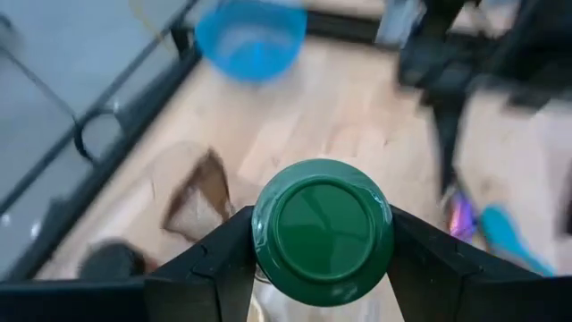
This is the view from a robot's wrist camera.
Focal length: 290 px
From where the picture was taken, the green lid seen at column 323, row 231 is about 3.5 inches away.
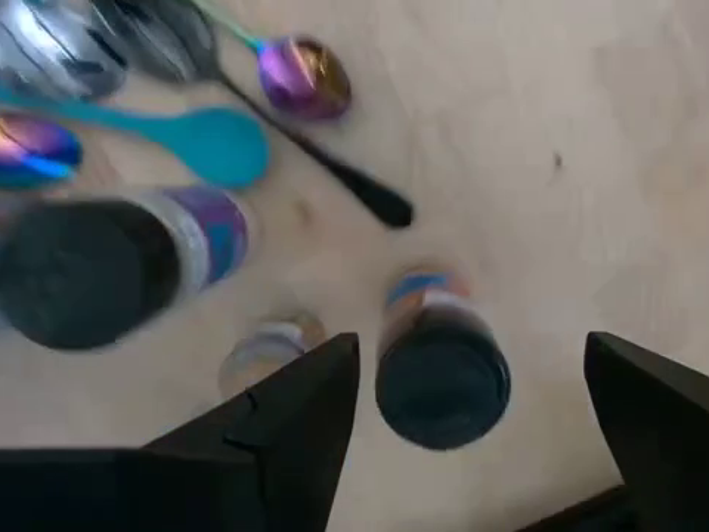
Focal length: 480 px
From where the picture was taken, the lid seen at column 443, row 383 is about 5.6 inches away.
